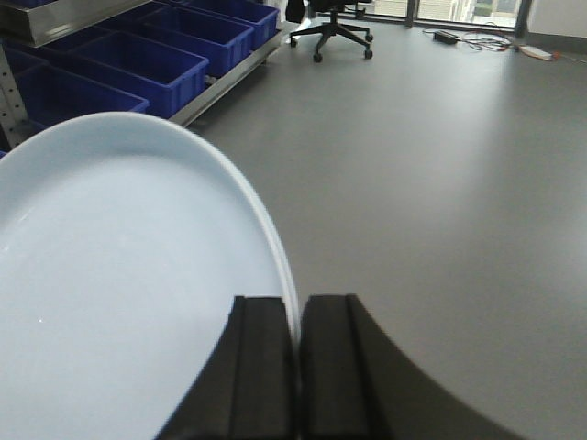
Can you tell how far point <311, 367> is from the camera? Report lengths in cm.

9

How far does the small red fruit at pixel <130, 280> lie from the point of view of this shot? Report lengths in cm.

not visible

